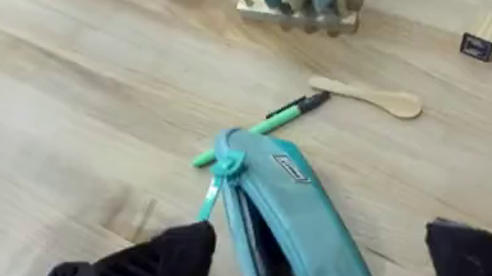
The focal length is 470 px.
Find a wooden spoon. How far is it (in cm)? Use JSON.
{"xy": [401, 104], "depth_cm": 43.3}
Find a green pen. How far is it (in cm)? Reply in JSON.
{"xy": [304, 104], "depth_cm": 44.2}
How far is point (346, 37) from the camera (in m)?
0.47
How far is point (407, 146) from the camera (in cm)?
42.3
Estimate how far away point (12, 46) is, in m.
0.53
